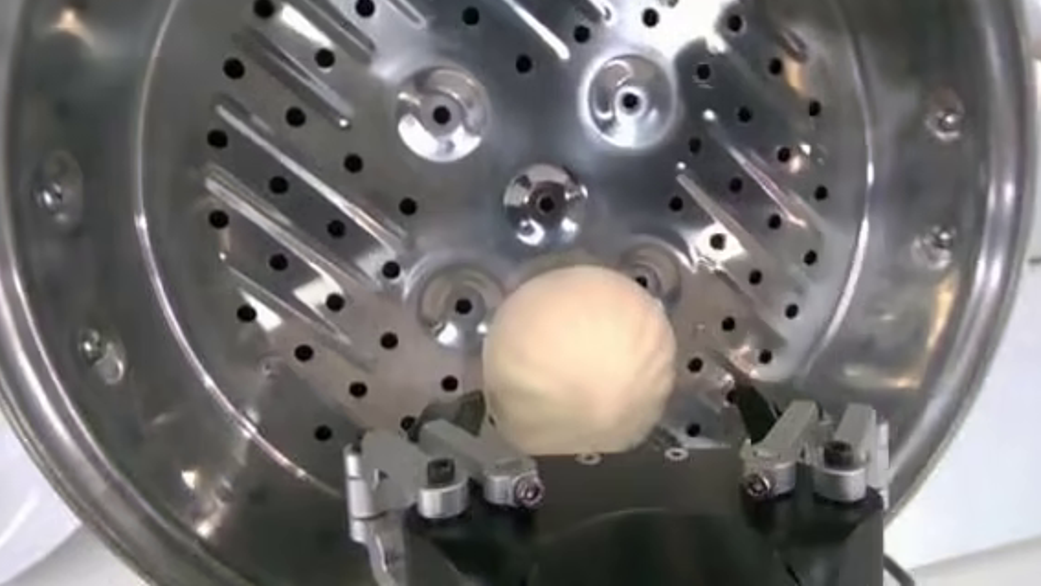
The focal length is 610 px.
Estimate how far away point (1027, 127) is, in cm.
19.1
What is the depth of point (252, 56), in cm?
20.3
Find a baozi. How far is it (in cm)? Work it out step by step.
Pixel: (582, 366)
Edge pixels: (483, 362), (676, 362)
Size in the image = 676 - 483 = 193 px
True size ~ 6.9 cm
Distance from the camera = focal length * true size / size in the image = 610 * 6.9 / 193 = 21.8 cm
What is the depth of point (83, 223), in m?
0.173
